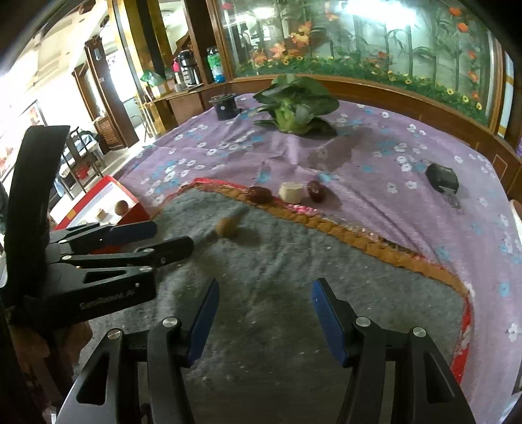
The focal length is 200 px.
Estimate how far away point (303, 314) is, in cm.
14.8
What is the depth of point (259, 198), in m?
0.217
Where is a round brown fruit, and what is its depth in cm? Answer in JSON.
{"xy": [227, 226], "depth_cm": 19.6}
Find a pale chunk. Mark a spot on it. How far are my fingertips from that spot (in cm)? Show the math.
Where the fingertips would meet: at (264, 287), depth ~ 12.9 cm
Pale chunk: at (291, 192), depth ~ 20.8 cm
Forward = object depth - fingertip depth = 20.8 - 12.9 = 7.9 cm
Right of the fingertips ~ 2.9 cm
Down from the fingertips ~ -7.8 cm
Straight-line distance = sqrt(forward**2 + right**2 + down**2) = sqrt(7.9**2 + 2.9**2 + (-7.8)**2) = 11.5 cm
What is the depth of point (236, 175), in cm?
27.5
